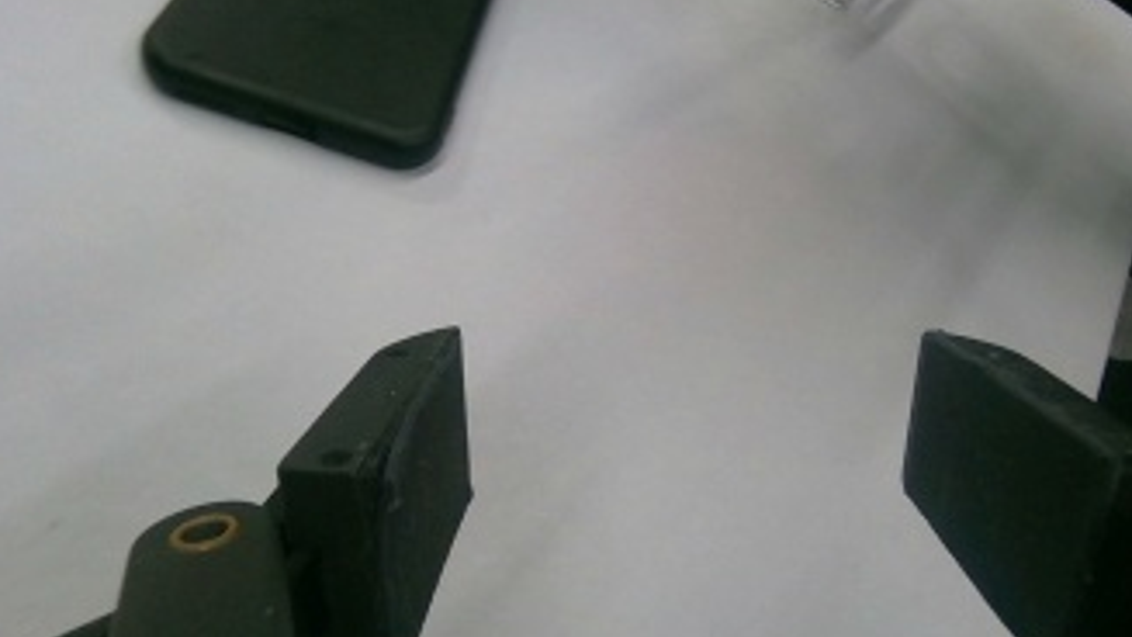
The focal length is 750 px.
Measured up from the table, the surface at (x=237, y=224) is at 0.0 centimetres.
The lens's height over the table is 15.7 centimetres.
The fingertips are 7.0 centimetres off the table.
